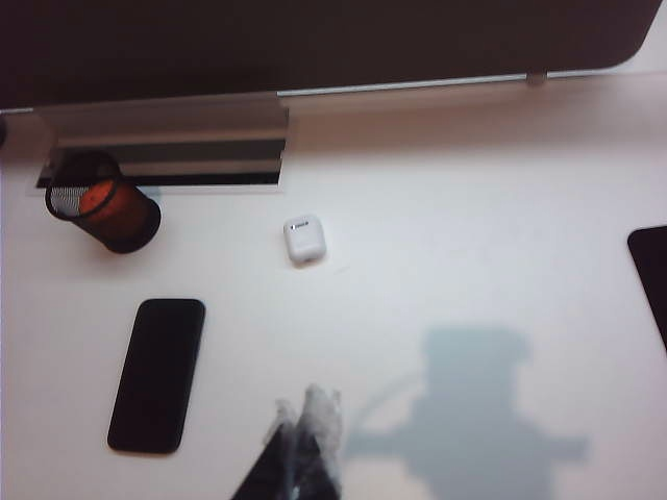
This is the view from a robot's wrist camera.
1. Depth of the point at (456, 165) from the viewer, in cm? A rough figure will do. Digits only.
57
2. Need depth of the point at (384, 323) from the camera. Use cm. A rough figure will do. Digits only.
51
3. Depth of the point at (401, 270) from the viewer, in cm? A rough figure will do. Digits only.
53
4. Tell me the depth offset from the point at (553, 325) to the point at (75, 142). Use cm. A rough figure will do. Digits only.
25
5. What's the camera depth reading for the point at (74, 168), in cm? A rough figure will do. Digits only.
57
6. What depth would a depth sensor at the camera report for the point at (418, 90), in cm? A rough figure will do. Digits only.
63
